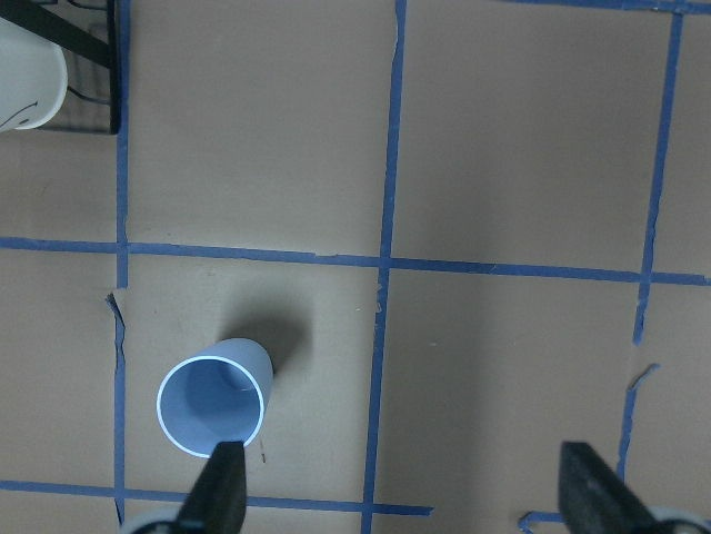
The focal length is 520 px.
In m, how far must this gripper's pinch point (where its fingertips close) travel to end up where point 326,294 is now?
0.321

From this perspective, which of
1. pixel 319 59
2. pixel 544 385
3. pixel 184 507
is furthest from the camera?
pixel 544 385

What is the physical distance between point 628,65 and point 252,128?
33.7 centimetres

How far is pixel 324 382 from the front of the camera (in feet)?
1.594

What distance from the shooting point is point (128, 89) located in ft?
1.498

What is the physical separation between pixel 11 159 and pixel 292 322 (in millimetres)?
292

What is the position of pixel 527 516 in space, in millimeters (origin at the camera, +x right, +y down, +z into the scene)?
(163, 239, 496)

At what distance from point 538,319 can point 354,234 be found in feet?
0.616

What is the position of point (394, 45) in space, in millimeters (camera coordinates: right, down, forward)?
(32, -197, 453)

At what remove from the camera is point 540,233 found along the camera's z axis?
47.0 cm

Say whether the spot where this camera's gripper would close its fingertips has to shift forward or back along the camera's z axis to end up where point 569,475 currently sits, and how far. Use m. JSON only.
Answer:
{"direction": "back", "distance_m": 0.022}

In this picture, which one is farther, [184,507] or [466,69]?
[466,69]

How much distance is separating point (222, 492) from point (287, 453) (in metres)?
0.393

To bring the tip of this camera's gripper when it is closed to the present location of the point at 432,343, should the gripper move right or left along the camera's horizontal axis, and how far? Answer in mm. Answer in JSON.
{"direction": "right", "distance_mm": 57}

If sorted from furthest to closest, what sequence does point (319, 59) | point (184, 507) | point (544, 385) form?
1. point (544, 385)
2. point (319, 59)
3. point (184, 507)

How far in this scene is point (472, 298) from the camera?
18.76 inches

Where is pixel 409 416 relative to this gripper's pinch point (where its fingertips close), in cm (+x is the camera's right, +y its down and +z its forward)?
(3.6, 8.2, 32.8)

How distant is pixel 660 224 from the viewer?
1.537 feet

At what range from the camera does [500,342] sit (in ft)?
1.577

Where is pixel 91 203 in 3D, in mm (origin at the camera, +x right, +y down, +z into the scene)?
(-242, -60, 467)

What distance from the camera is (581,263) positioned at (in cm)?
47.3

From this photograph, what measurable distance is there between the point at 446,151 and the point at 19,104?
12.92 inches

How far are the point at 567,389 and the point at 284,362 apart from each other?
267 millimetres

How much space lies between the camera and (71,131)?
458 millimetres

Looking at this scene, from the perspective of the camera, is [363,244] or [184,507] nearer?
[184,507]

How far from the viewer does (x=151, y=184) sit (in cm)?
46.6
